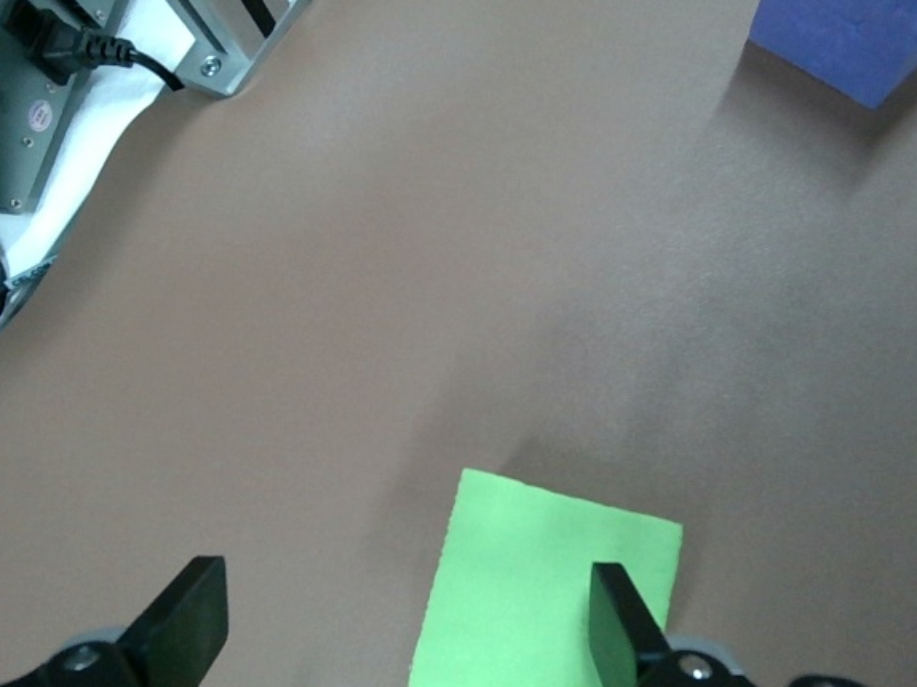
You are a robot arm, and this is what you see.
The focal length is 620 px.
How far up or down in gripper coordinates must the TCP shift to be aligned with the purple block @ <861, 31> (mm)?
It's 174 mm up in the gripper's frame.

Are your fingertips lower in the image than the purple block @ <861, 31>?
Yes.

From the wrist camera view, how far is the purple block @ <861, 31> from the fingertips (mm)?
245 mm away.

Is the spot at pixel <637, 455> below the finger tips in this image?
No.

